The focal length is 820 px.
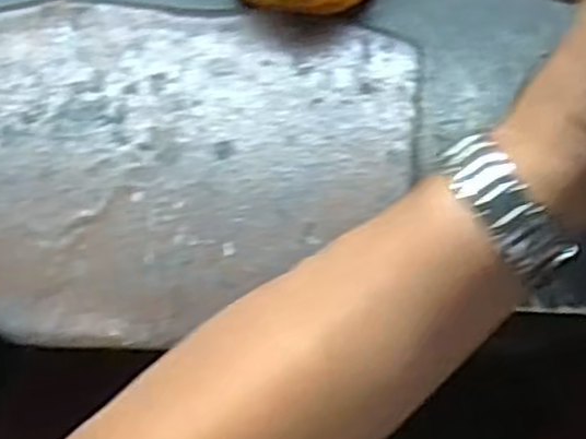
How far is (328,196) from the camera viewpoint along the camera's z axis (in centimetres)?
38.6

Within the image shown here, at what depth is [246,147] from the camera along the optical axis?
1.287ft

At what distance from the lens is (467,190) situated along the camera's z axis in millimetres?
255

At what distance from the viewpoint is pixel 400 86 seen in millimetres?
402

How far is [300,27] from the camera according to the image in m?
0.41

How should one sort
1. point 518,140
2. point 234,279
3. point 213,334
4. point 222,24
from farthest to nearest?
point 222,24, point 234,279, point 213,334, point 518,140

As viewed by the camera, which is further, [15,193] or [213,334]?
[15,193]

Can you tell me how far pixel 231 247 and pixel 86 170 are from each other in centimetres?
7.9

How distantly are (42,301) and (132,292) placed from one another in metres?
0.04

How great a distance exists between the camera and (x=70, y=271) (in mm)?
373

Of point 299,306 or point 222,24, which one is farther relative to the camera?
point 222,24

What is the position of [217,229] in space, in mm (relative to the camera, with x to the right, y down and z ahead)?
(-35, 5, 381)

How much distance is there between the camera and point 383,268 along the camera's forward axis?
264mm

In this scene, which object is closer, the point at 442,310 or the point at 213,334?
the point at 442,310

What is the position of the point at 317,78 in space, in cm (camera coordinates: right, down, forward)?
(1.2, -7.1, 40.3)

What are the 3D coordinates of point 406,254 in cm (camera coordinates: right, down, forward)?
(3.6, 1.1, 26.1)

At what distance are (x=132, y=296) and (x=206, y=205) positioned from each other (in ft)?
0.17

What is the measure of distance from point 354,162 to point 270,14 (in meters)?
0.09

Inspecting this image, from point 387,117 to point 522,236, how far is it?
154 millimetres

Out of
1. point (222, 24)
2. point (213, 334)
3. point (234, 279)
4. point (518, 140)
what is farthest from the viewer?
point (222, 24)

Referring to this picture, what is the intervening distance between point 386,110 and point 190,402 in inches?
7.38

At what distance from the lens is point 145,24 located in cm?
41.0

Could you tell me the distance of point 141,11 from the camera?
413 millimetres
